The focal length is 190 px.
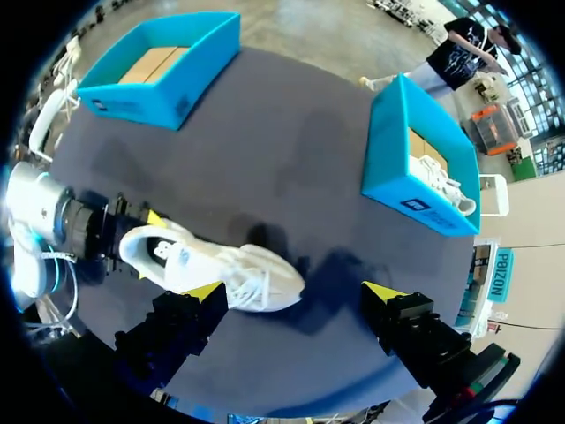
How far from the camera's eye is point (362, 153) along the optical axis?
1.284 ft

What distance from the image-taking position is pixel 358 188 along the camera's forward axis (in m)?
0.38

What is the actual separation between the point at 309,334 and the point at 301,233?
21.0 cm

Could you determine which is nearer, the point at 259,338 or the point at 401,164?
the point at 401,164

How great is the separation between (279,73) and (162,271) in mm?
496

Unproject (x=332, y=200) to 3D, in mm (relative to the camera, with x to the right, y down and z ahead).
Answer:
(75, -34, 361)

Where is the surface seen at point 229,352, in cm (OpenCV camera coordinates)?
(-12.8, 27.0, 28.2)

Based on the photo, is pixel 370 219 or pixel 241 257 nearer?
pixel 241 257

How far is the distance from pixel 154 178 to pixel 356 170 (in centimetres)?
41.9

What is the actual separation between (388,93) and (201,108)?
43.2 centimetres

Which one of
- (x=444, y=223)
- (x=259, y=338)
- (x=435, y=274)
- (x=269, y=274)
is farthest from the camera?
(x=435, y=274)

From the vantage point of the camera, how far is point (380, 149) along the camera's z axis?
0.33 meters

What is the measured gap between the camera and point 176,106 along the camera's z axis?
0.25m

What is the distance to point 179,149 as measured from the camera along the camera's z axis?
298 millimetres

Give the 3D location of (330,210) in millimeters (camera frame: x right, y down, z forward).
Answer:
(71, -13, 358)

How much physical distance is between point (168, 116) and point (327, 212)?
14.34 inches

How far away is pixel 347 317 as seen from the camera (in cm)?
34.6

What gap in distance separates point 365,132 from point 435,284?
49.6 centimetres

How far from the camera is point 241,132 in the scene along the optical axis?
330 millimetres

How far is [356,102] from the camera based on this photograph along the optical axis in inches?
16.08

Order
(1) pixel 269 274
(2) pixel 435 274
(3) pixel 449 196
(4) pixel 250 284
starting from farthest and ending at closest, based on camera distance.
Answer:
(2) pixel 435 274 → (3) pixel 449 196 → (1) pixel 269 274 → (4) pixel 250 284

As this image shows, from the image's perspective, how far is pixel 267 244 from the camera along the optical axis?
0.32m

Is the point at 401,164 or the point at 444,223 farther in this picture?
the point at 444,223
